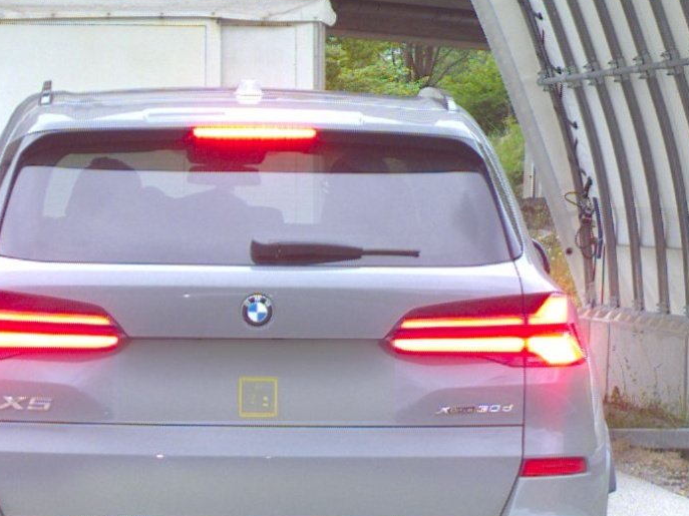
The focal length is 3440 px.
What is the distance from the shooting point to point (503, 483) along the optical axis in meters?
8.72

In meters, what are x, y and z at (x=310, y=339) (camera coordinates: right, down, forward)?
(-0.09, 0.20, 8.58)

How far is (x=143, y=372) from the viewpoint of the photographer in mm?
8602

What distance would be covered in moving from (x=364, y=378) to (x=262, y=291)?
0.34m

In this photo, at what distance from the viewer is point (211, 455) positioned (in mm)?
8564

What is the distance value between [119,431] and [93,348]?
22 centimetres

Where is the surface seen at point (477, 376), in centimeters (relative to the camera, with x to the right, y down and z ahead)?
(34, 30, 868)

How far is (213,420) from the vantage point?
28.2ft

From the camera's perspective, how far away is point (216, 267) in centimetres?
866

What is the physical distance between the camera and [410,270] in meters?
8.89

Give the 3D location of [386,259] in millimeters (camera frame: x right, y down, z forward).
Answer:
(111, 2, 8995)

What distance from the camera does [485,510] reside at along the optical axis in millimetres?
8612

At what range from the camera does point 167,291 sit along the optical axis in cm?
857

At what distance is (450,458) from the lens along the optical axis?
861 cm
